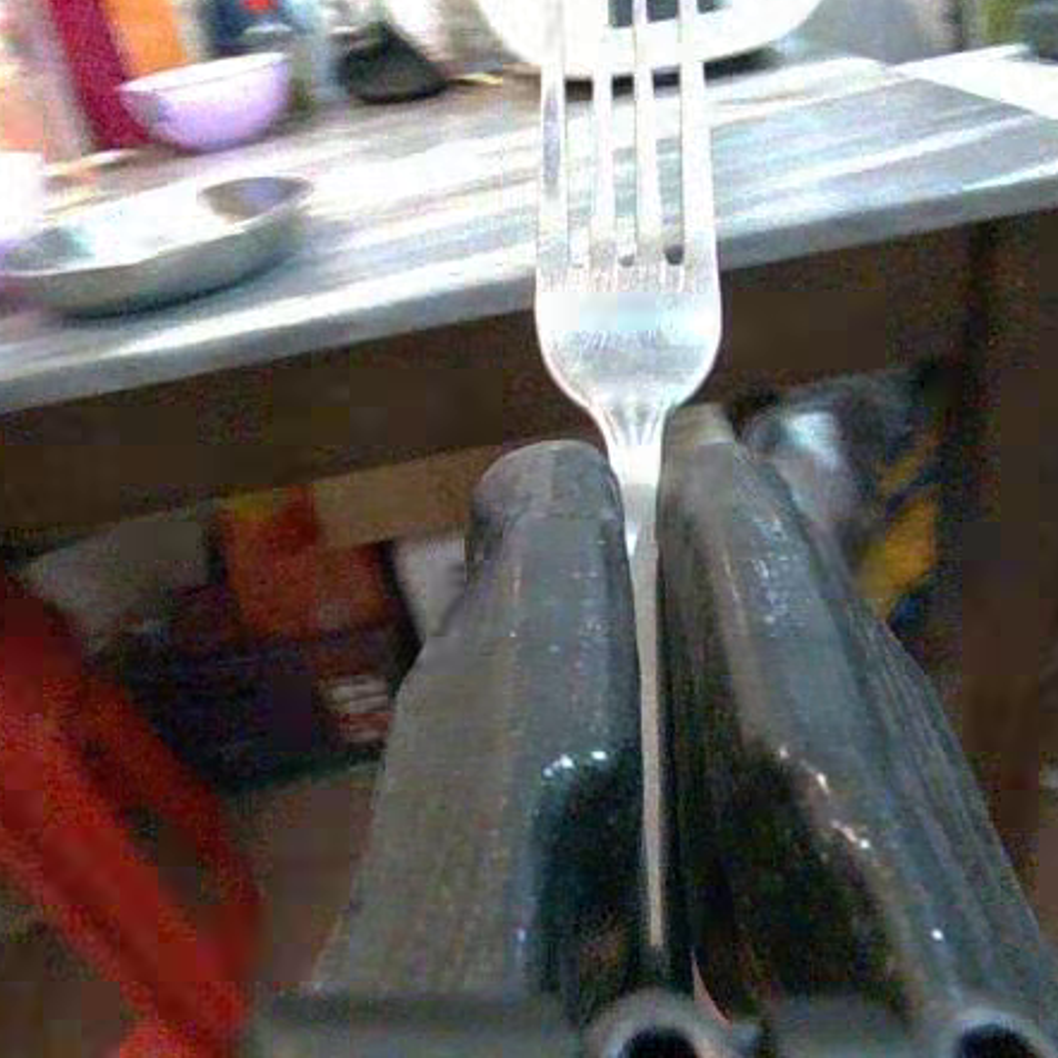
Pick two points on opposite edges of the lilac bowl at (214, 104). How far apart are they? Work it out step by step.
Real size ≈ 12.6 cm
Edge pixels: (140, 120), (288, 90)
Apparent size = √((288 − 140)² + (120 − 90)²) = 151 px
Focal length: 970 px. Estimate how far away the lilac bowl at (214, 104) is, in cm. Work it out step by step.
Depth = focal length × real size / apparent size = 970 × 12.6 / 151 = 80.9 cm
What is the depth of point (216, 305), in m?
0.44
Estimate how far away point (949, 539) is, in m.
0.57
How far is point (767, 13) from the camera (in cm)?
72.3
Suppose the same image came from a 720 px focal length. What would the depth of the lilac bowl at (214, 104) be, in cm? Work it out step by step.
Depth = focal length × real size / apparent size = 720 × 12.6 / 151 = 60.1 cm
